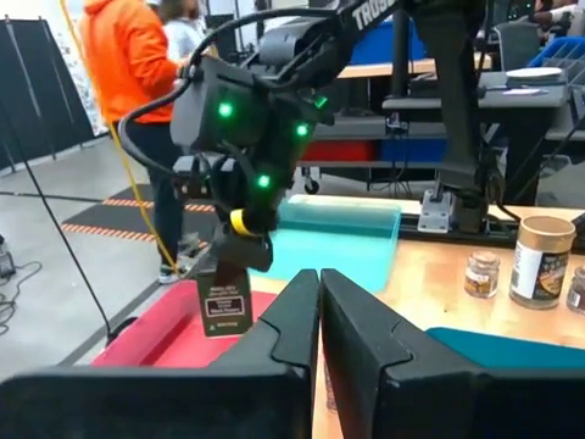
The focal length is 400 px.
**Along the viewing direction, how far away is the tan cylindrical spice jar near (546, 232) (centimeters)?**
Depth: 47.3 centimeters.

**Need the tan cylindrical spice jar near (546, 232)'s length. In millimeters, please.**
close to 118 millimeters

